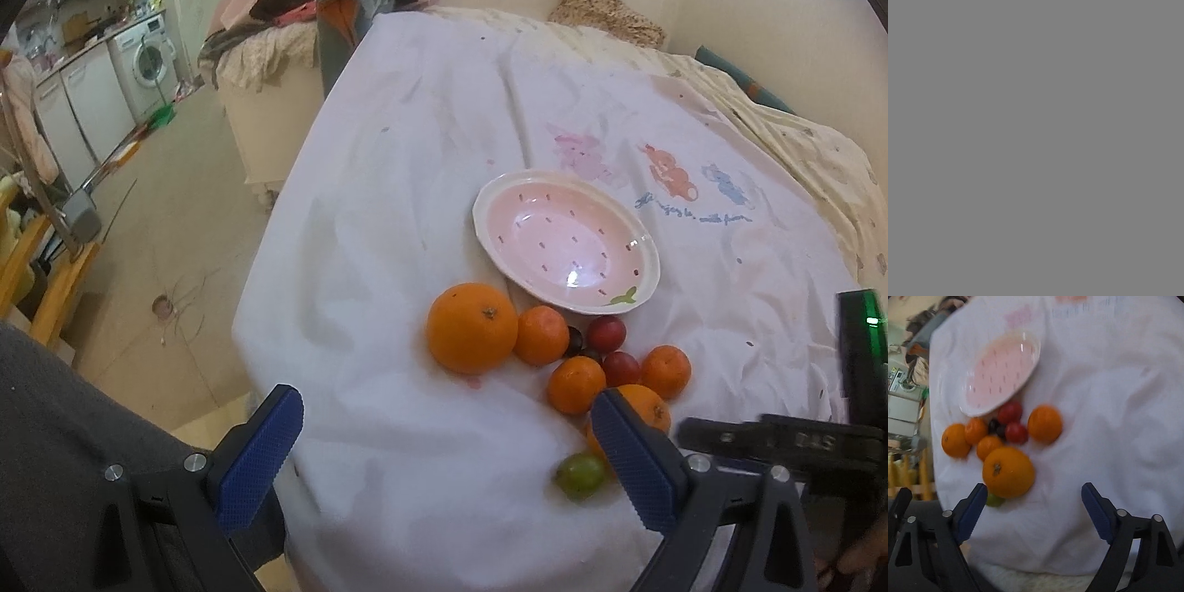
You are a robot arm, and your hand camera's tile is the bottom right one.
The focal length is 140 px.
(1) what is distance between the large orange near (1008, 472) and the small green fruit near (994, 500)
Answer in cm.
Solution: The real-world distance between the large orange near (1008, 472) and the small green fruit near (994, 500) is approximately 5.4 cm.
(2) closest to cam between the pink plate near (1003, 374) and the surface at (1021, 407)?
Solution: Of the pink plate near (1003, 374) and the surface at (1021, 407), the one in front from the camera's view is the surface at (1021, 407).
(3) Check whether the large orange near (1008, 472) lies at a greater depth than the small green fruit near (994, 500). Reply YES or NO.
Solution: NO
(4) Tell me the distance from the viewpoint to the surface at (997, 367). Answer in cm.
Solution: The surface at (997, 367) has a depth from the camera of 25.3 cm.
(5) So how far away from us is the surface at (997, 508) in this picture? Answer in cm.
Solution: The distance between the lens and the surface at (997, 508) is 17.1 cm.
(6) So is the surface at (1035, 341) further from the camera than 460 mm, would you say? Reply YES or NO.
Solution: NO
